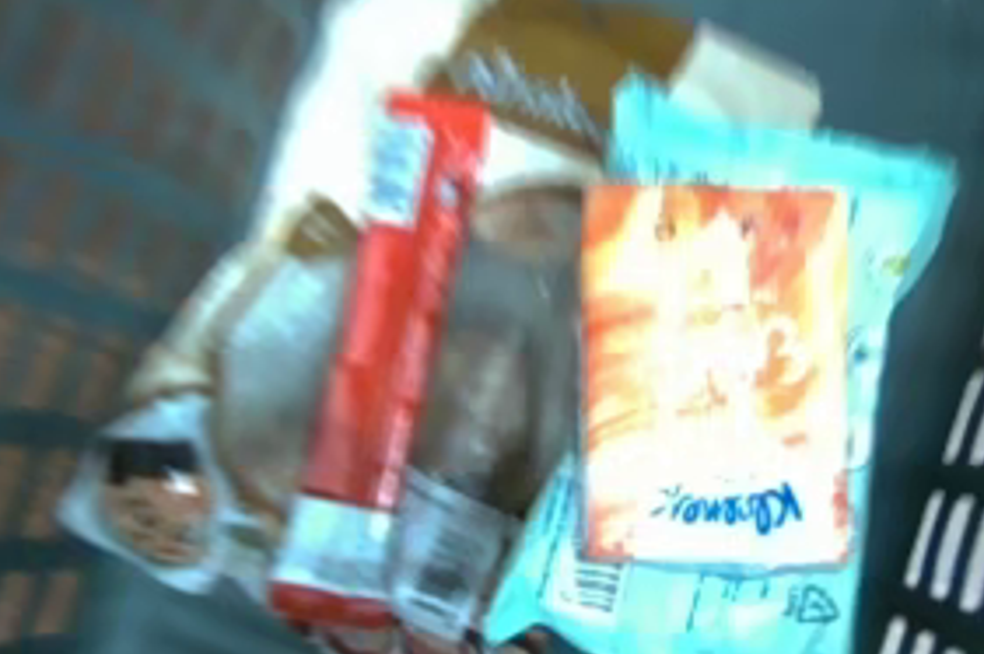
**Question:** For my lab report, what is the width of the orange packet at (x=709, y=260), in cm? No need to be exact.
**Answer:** 5

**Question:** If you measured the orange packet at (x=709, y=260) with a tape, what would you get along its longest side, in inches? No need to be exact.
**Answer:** 3

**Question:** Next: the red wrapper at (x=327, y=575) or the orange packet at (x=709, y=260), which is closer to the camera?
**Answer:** orange packet

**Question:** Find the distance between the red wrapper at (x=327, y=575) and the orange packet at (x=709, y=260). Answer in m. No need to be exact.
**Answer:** 0.16

